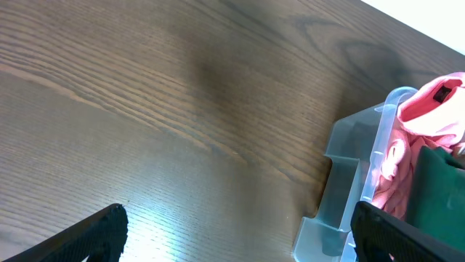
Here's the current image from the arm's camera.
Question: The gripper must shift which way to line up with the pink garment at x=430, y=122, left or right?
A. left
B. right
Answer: B.

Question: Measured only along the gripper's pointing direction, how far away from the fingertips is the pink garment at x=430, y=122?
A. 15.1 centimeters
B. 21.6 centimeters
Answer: A.

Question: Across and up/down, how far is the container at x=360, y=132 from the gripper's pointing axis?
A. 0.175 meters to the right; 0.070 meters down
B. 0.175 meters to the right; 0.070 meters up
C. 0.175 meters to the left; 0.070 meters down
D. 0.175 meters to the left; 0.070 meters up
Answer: A.

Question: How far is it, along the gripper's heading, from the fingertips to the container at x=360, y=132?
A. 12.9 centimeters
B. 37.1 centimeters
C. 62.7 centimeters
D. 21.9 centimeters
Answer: D.

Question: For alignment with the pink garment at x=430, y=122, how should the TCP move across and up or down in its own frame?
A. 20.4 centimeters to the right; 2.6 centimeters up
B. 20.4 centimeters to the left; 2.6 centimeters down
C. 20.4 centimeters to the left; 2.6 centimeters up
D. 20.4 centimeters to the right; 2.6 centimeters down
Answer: D.

